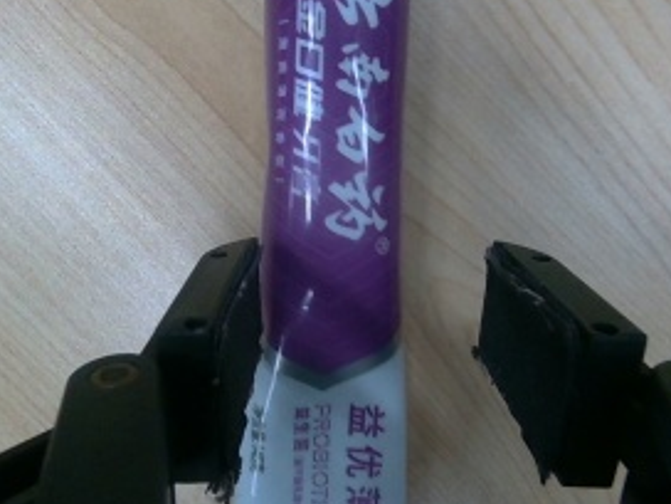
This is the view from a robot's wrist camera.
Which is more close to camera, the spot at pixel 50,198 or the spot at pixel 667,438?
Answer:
spot at pixel 667,438
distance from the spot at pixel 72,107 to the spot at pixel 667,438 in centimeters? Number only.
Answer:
13.1
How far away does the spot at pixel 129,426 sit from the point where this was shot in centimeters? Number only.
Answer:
5.9
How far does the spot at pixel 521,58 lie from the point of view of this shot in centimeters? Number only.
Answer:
12.9
